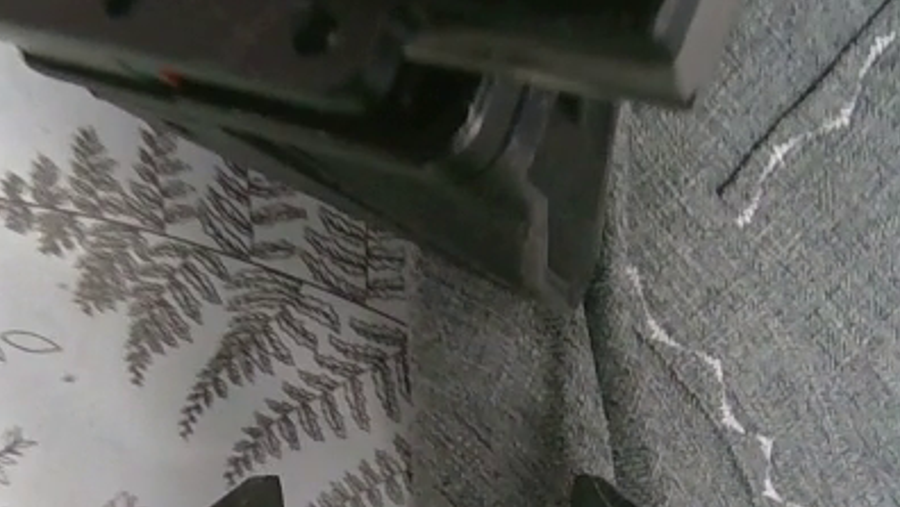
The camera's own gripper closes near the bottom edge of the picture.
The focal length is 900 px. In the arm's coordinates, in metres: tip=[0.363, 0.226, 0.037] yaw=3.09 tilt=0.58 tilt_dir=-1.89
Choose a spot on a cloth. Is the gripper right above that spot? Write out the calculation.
Cloth: at (857, 355)
Where the gripper would land: (415, 472)
Gap right in the image ≈ 0.089 m
Gap up in the image ≈ 0.015 m
Image right, in the arm's axes = (cos(yaw), sin(yaw)) = (cos(3.09), sin(3.09)) = (-0.999, 0.052)
Image up, in the arm's axes = (-sin(yaw), cos(yaw)) = (-0.052, -0.999)
Move = gap right * image right + gap up * image up = 0.089 * (-0.999, 0.052) + 0.015 * (-0.052, -0.999) = (-0.090, -0.010) m
New position = tip + move = (0.363, 0.226) + (-0.090, -0.010) = (0.273, 0.216) m
Distance to move = sqrt((-0.090)^2 + (-0.010)^2) = 0.091 m
Lined up (within 0.02 m)? 0.091 >= 0.02, so no
